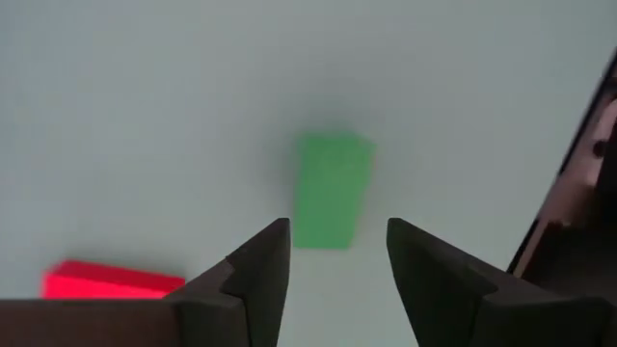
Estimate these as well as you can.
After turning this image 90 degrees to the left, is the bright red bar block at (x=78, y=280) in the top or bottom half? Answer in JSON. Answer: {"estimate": "bottom"}
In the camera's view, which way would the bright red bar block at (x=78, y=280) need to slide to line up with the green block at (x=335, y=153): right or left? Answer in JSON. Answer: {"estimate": "right"}
